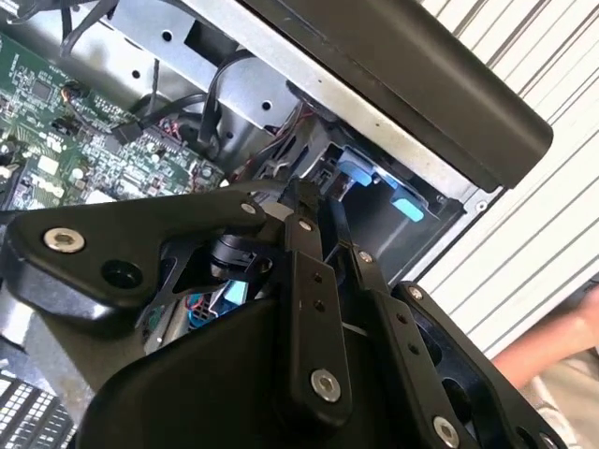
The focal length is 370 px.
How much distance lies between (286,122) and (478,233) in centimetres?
24.7

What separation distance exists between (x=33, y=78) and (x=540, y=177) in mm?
428

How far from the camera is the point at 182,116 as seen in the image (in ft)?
0.914

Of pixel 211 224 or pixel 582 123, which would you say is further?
pixel 582 123

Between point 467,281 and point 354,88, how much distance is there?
1.030ft

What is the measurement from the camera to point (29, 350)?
6.4cm

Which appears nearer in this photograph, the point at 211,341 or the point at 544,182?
the point at 211,341

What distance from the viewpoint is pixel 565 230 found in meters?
0.366

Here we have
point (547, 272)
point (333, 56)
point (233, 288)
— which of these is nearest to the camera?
point (333, 56)

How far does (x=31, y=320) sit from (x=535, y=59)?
1.192 feet

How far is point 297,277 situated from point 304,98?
0.109 m

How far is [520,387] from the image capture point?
1.968ft

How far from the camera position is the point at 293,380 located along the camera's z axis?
0.062 metres

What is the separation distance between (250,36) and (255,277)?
0.084m

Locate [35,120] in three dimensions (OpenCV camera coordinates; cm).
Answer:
(-20.1, -7.9, 28.0)

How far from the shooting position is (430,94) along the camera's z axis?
141 mm

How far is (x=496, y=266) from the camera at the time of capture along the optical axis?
1.251 ft

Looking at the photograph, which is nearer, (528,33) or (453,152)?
(453,152)

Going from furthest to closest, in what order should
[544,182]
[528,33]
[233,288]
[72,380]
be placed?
1. [544,182]
2. [528,33]
3. [233,288]
4. [72,380]

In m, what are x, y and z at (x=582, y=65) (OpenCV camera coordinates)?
(0.230, -0.129, 0.297)

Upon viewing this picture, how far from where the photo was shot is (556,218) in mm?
358

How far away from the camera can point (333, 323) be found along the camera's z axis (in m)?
0.080

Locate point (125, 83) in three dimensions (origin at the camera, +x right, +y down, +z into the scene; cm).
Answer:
(-13.3, -10.8, 28.4)
